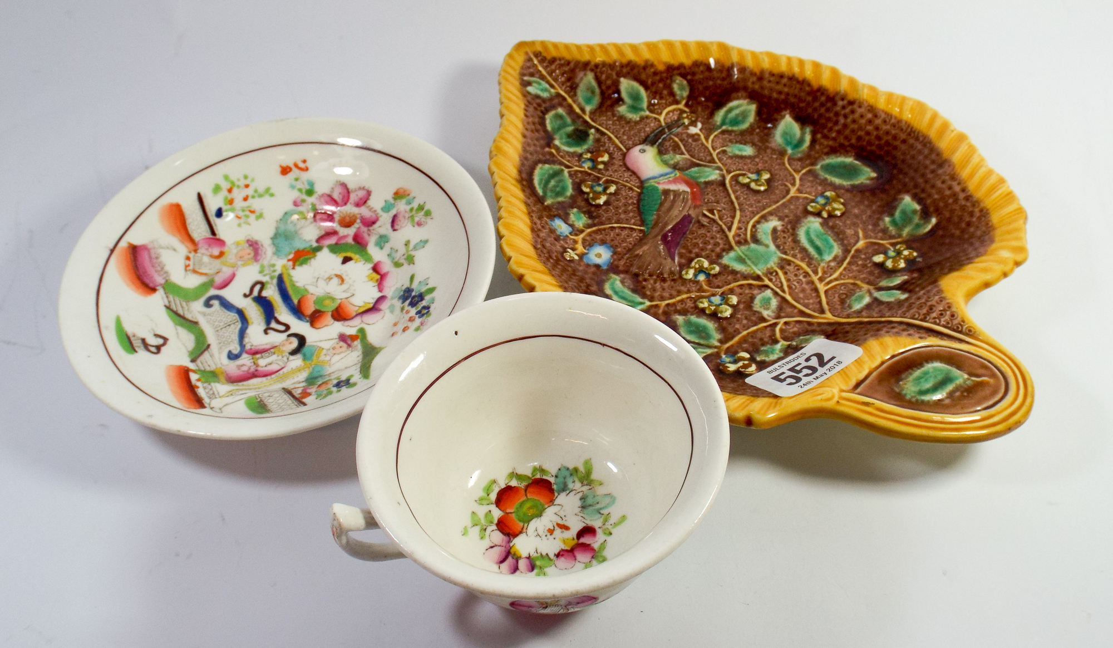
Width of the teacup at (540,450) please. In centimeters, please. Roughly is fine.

It measures about 9 centimeters.

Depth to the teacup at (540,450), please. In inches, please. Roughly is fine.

The teacup at (540,450) sits about 12 inches away.

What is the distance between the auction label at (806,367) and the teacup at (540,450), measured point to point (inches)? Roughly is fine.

I get 3 inches.

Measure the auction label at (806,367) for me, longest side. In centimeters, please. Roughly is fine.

Somewhere around 3 centimeters.

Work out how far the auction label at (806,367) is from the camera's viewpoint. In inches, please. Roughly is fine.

Around 12 inches.

